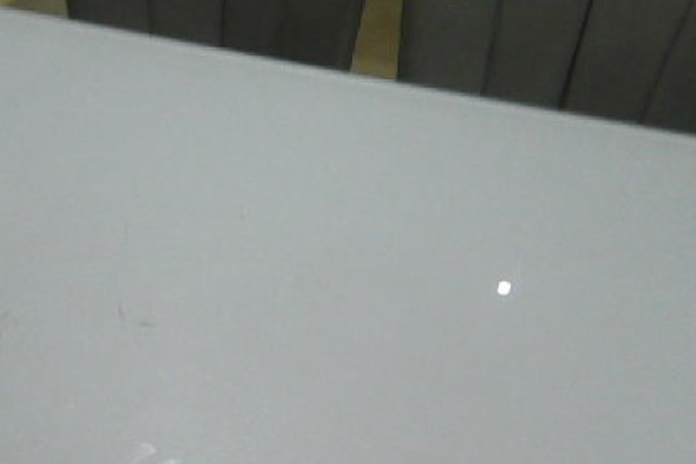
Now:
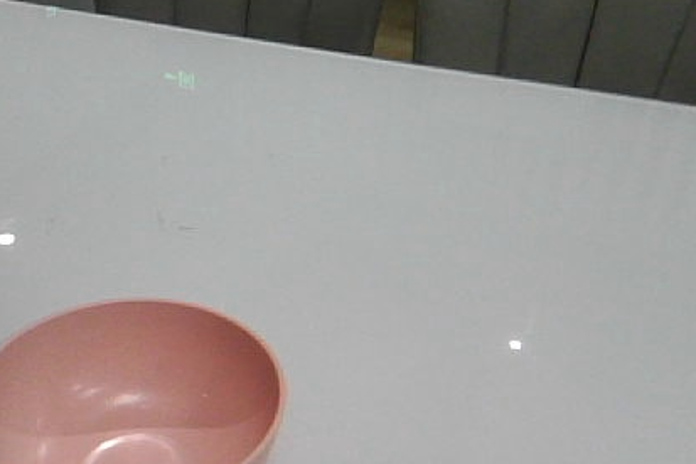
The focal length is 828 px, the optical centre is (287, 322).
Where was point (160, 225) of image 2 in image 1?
[120, 320]
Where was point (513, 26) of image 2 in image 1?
[503, 16]
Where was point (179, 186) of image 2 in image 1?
[141, 266]
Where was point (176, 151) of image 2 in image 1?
[138, 216]
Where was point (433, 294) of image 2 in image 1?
[409, 406]
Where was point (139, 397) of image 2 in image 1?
out of view
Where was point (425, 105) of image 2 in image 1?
[406, 145]
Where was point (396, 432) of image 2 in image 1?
out of view
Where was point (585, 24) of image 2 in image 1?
[579, 13]
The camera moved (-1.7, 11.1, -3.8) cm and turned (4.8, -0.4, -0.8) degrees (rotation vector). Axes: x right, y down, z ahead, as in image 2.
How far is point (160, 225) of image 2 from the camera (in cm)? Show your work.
In image 1: (120, 320)
Lens distortion: small
Corrected for the turn = (120, 320) rotated by (-4.8, 0.4, 0.8) degrees = (125, 387)
Shift in y = 387 - 225 = 162 px
Pixels from centre = 387 - 322 = 65 px
Depth = (focal length * move down - pixels from centre * move ahead) / shift = (828 * 11.1 - 65 * (-3.8)) / 162 = (9190.8 - (-247)) / 162 = 9437.8 / 162 = 58.3 cm
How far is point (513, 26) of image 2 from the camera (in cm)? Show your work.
In image 1: (503, 16)
Lens distortion: small
Corrected for the turn = (503, 16) rotated by (-4.8, 0.4, 0.8) degrees = (507, 95)
Shift in y = 95 - 26 = 69 px
Pixels from centre = 95 - 322 = -227 px
Depth = (focal length * move down - pixels from centre * move ahead) / shift = (828 * 11.1 - (-227) * (-3.8)) / 69 = (9190.8 - 862.6) / 69 = 8328.2 / 69 = 120.7 cm
